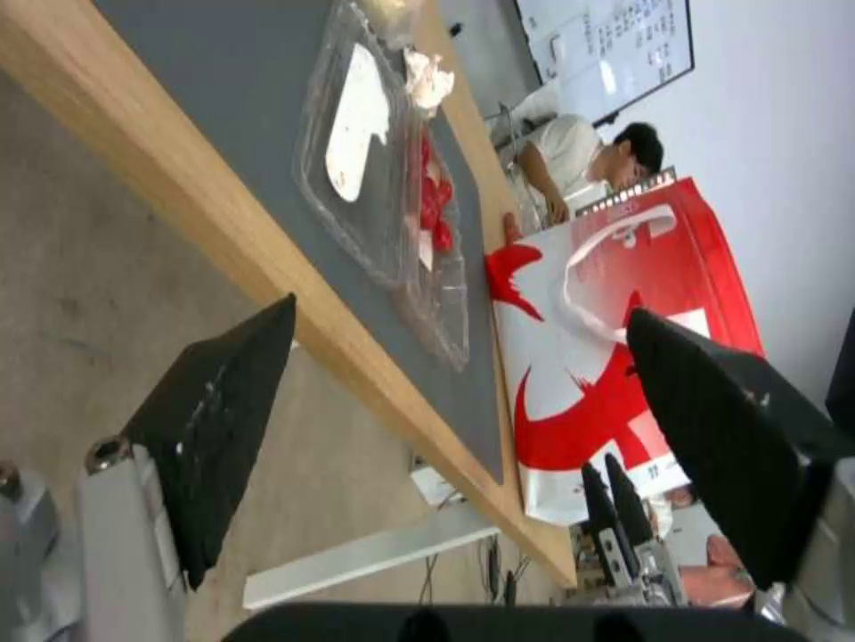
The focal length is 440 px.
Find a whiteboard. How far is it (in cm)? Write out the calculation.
Pixel: (610, 52)
Edges: (534, 61), (693, 61)
Apparent size = 693 - 534 = 159 px
Physical size ≈ 103.8 cm
Depth = focal length × physical size / apparent size = 440 × 103.8 / 159 = 287.2 cm
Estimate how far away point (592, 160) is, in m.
2.23
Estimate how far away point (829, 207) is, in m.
3.21
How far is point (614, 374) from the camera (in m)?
0.47
